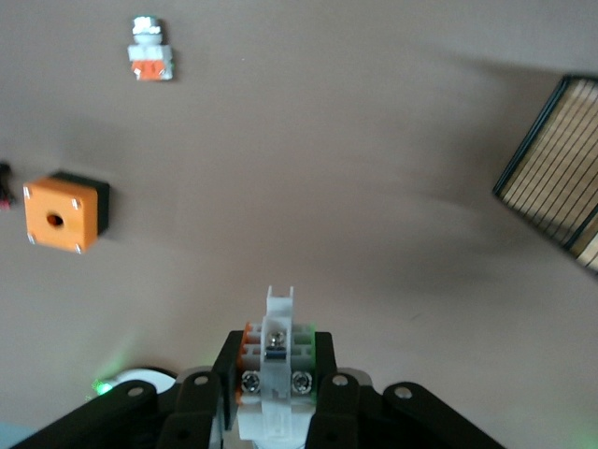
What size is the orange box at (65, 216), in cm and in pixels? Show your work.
True size ≈ 10.1 cm
Edge pixels: (65, 249), (67, 173)
Size in the image = √((67 - 65)² + (249 - 173)²) = 76 px
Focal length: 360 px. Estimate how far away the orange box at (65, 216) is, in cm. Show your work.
Depth = focal length · true size / size in the image = 360 · 10.1 / 76 = 47.8 cm
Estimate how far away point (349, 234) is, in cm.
51.0
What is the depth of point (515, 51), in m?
0.401
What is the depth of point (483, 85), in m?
0.417
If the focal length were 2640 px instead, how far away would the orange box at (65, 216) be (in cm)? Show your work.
Depth = focal length · true size / size in the image = 2640 · 10.1 / 76 = 350.8 cm
